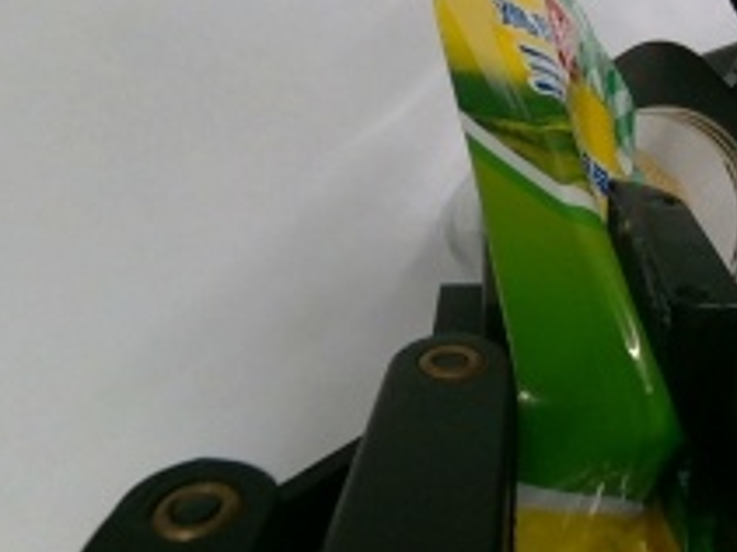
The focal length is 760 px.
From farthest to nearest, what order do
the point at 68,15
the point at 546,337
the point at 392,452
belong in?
the point at 68,15 > the point at 546,337 > the point at 392,452

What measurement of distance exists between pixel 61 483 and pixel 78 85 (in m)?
0.123

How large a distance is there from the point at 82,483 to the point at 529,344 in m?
0.209

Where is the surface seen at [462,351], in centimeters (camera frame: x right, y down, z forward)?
(1.0, 0.8, 8.0)

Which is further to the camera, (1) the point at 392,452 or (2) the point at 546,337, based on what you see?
(2) the point at 546,337

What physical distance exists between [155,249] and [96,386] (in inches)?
1.81

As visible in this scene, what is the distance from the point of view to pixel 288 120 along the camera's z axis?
25.3 cm

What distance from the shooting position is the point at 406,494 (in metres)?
0.061

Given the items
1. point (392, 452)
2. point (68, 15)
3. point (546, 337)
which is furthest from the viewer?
point (68, 15)

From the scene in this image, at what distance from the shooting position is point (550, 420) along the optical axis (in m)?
0.082

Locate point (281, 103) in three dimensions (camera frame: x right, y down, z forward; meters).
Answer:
(-0.027, -0.056, 0.252)

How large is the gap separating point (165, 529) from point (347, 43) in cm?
21.2

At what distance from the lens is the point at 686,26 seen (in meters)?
0.258

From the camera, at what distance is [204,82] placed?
0.250 m

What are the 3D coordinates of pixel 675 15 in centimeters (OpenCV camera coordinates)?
(11.1, -9.5, 25.7)

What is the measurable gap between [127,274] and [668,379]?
203mm

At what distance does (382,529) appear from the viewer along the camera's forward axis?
0.188ft

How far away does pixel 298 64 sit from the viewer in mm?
251

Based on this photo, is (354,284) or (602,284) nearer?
(602,284)

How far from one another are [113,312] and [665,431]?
0.207 meters

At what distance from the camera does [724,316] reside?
78 millimetres

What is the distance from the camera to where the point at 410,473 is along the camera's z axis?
0.063 meters
